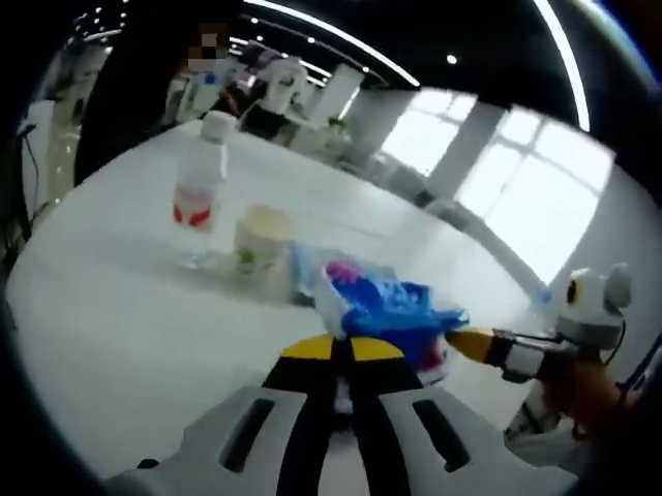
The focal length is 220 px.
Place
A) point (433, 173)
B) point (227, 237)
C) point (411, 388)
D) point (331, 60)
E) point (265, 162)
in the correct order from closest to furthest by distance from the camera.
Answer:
point (411, 388)
point (227, 237)
point (265, 162)
point (433, 173)
point (331, 60)

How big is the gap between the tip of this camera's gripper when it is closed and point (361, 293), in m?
0.03

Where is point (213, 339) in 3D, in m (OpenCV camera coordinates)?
(-0.123, 0.094, 0.174)

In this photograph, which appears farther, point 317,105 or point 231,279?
point 317,105

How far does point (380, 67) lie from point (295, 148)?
3503 mm

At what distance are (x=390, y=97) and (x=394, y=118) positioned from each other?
2.966 feet

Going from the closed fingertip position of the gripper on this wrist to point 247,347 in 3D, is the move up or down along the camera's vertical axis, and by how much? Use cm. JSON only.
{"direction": "down", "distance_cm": 5.4}

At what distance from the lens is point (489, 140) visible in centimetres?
225.8

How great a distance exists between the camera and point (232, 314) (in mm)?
208

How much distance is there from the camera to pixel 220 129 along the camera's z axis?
16.1 centimetres

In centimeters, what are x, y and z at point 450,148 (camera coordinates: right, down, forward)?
(172.4, -148.1, 288.3)

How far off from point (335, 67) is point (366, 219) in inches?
237.61

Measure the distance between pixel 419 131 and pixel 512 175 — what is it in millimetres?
2138

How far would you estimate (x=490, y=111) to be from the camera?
7.329 feet

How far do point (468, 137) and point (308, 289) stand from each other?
3.44 metres

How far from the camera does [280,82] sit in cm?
192.4

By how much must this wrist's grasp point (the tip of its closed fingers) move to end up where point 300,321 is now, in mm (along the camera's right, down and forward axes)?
(-45, 44, 125)

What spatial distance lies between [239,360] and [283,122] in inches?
106.35

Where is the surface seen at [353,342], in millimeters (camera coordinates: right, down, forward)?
(7, 50, 102)

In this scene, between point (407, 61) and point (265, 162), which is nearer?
point (265, 162)

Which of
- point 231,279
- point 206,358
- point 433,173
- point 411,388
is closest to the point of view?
point 411,388

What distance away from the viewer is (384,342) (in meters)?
0.10

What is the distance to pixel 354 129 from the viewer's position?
5457 millimetres

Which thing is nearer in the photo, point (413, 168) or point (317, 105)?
point (413, 168)

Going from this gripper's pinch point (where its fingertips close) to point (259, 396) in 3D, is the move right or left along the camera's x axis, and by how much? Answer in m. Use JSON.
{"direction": "left", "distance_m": 0.024}

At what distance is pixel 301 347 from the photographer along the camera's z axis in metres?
0.10

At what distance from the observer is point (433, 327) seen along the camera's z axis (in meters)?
0.14
